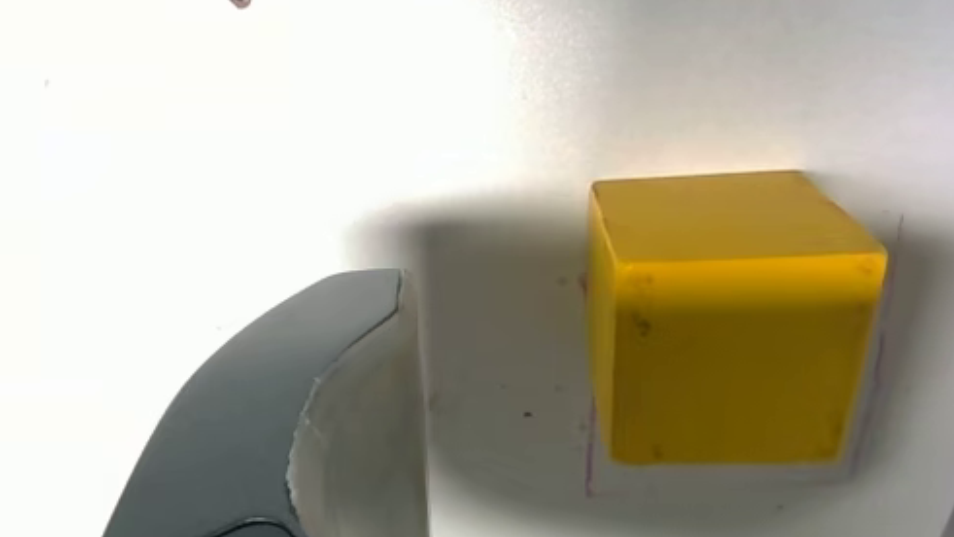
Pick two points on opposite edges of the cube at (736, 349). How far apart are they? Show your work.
Real span ≈ 5.5 cm
Opposite edges: (735, 465), (738, 173)
Apparent span = √((738 - 735)² + (465 - 173)²) = 292 px
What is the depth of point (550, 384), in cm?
17.6
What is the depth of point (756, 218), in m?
0.13
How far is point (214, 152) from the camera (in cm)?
15.7
